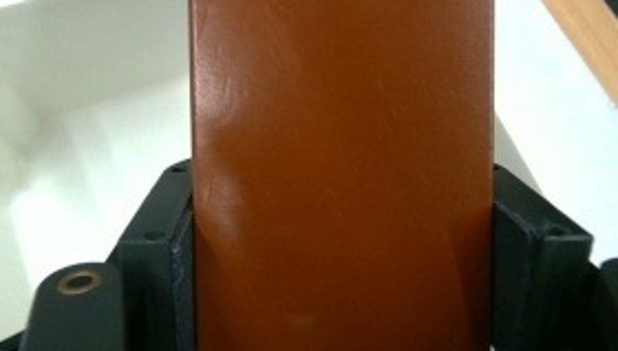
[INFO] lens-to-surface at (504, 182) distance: 8.8 cm
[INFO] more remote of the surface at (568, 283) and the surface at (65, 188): The surface at (65, 188)
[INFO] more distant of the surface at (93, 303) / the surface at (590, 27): The surface at (590, 27)
